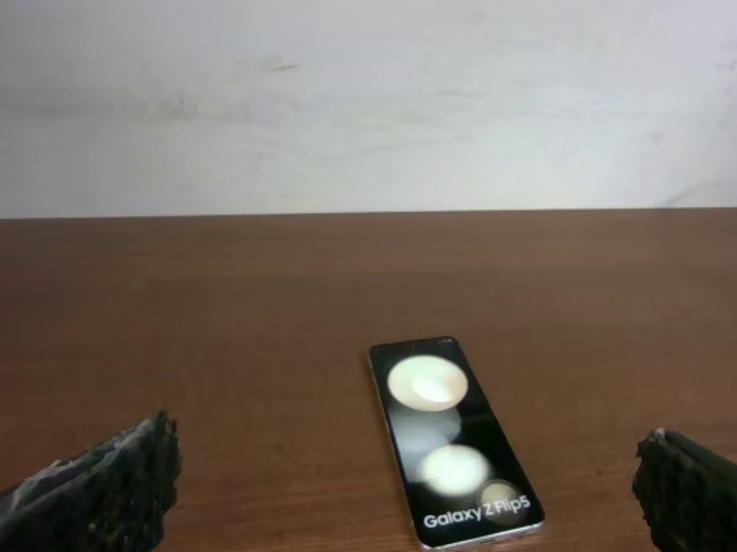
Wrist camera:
Find the distance between the surface at (387, 238) and the camera. Give it in centimetres. Digits only.
56.0
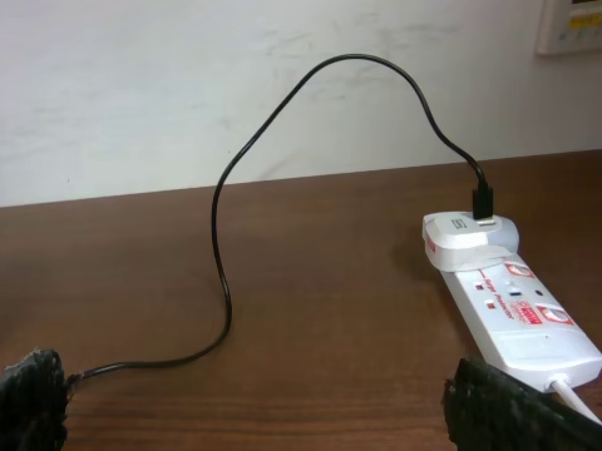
Find the distance between the surface at (447, 167) and the camera. Give it in centimetres. Digits only.
60.9
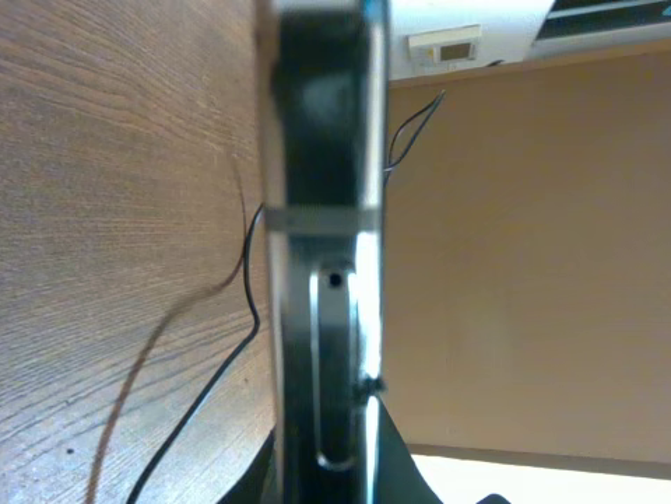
Find the distance between the surface at (228, 318) and the camera. Give it in centimetres. Digits only.
37.7
